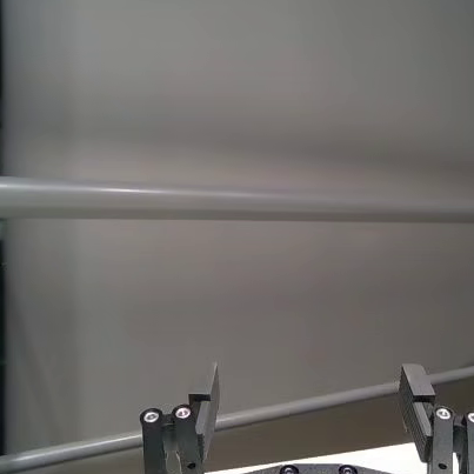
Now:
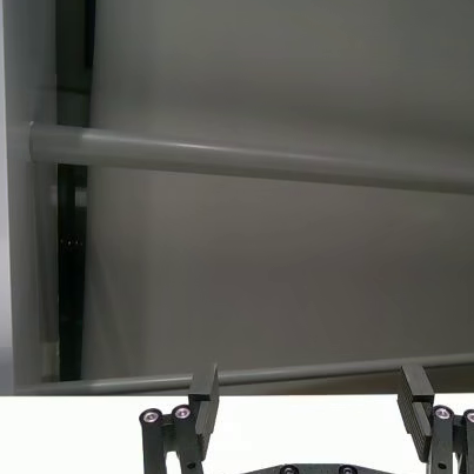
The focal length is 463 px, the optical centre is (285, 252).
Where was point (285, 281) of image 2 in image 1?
[228, 319]
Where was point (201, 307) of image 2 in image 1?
[139, 354]
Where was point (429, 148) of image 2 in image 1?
[367, 175]
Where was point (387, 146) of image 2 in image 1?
[325, 174]
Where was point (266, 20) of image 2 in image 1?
[195, 50]
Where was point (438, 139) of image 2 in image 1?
[374, 165]
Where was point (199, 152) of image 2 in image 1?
[128, 196]
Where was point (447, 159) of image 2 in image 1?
[384, 184]
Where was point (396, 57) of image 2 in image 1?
[330, 85]
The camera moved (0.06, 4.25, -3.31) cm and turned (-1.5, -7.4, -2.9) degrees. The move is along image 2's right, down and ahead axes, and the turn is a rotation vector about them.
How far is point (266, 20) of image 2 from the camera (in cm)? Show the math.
Same point in image 1: (195, 50)
Lens distortion: small
Corrected for the turn = (195, 50) rotated by (1.5, 7.4, 2.9) degrees = (266, 36)
Parallax in y = 36 - 20 = 16 px
Pixels from centre = 36 - 252 = -216 px
Depth = (focal length · move down - pixels from centre · move ahead) / parallax = (463 · 4.25 - (-216) · (-3.31)) / 16 = (1967.75 - 714.96) / 16 = 1252.79 / 16 = 78.3 cm
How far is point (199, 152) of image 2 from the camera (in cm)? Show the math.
Same point in image 1: (128, 196)
Lens distortion: small
Corrected for the turn = (128, 196) rotated by (1.5, 7.4, 2.9) degrees = (195, 180)
Parallax in y = 180 - 152 = 28 px
Pixels from centre = 180 - 252 = -72 px
Depth = (focal length · move down - pixels from centre · move ahead) / parallax = (463 · 4.25 - (-72) · (-3.31)) / 28 = (1967.75 - 238.32) / 28 = 1729.43 / 28 = 61.8 cm
